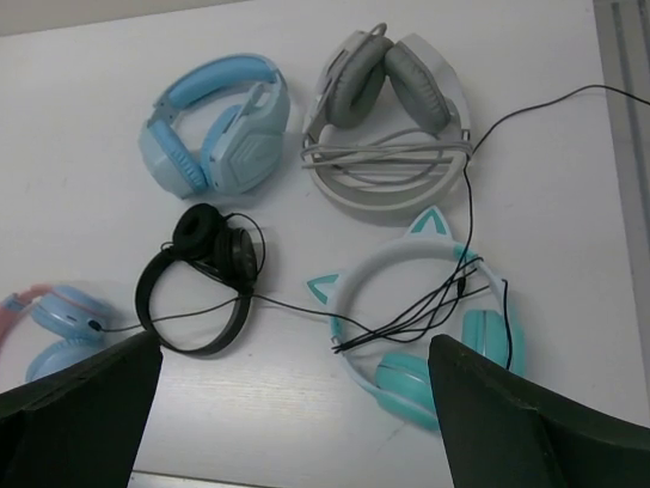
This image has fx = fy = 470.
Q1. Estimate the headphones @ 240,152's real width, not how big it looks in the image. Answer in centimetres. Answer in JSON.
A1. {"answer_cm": 17.5}

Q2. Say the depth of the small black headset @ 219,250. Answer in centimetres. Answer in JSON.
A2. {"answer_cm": 51.4}

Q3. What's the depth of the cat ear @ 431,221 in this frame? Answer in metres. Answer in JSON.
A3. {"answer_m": 0.514}

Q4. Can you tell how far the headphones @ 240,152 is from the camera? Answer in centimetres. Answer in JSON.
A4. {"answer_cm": 53.8}

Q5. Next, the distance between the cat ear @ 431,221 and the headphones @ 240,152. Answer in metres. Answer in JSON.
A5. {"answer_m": 0.230}

